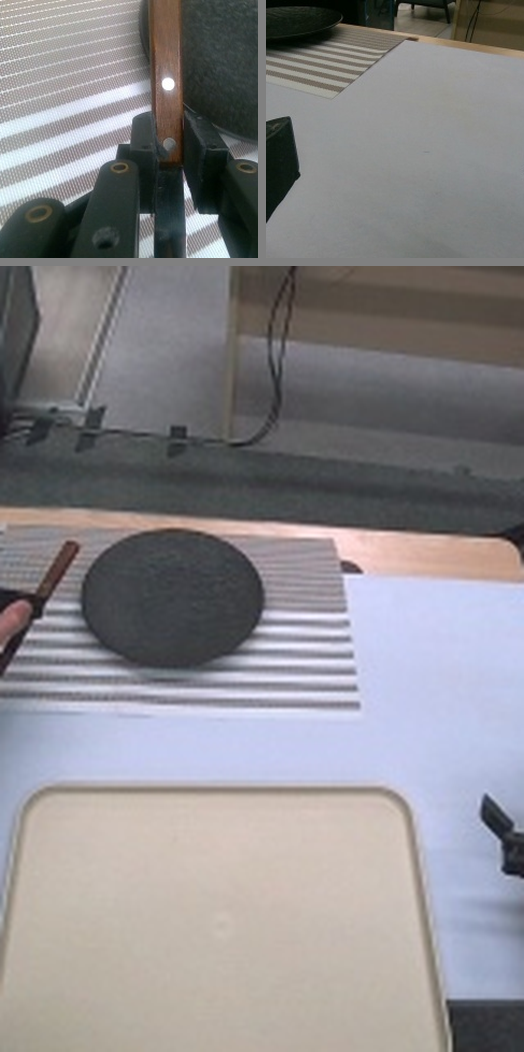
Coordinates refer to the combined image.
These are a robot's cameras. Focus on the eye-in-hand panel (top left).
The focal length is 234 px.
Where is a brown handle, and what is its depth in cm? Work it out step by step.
Position in the image: (166, 69)
Edges: (151, 82), (182, 81)
Apparent size = √((182 − 151)² + (82 − 81)²) = 31 px
Real size ≈ 1.3 cm
Depth = focal length × real size ÷ apparent size = 234 × 1.3 ÷ 31 = 9.8 cm
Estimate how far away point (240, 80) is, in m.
0.206
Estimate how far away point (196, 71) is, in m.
0.197
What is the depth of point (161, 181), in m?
0.095
